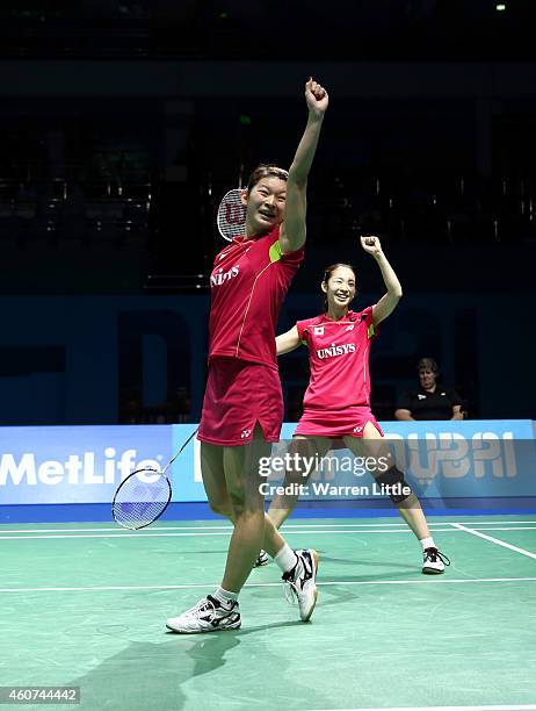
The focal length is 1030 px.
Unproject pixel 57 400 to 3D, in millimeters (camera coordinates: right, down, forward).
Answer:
(-2743, 582, 13375)

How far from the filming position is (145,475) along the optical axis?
312 inches

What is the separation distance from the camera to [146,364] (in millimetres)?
13570

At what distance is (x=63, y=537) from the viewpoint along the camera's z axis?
7.46m

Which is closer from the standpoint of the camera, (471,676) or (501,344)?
(471,676)

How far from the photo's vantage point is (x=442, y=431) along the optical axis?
355 inches

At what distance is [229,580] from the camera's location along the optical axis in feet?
12.9

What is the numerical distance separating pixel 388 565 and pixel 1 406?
333 inches

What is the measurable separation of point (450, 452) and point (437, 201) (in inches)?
283

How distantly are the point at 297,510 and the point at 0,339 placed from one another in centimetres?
562

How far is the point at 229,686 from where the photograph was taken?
10.5 feet

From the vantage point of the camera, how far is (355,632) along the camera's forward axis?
4.02 metres

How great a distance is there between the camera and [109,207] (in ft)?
50.8

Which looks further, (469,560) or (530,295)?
(530,295)

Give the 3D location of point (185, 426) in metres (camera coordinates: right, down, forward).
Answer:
(-0.71, 0.61, 8.84)

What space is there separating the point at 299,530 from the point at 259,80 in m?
13.0

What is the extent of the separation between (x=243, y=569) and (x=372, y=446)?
2.01 m

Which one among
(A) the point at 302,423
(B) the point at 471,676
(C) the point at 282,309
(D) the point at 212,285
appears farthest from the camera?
(C) the point at 282,309

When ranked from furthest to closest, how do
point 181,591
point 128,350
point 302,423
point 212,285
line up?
point 128,350, point 302,423, point 181,591, point 212,285

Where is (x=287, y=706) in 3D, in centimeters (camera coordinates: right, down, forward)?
(6, 102, 297)

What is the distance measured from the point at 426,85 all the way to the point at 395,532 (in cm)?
1337

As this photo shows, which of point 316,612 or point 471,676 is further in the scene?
point 316,612

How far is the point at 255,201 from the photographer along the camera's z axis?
3904 millimetres
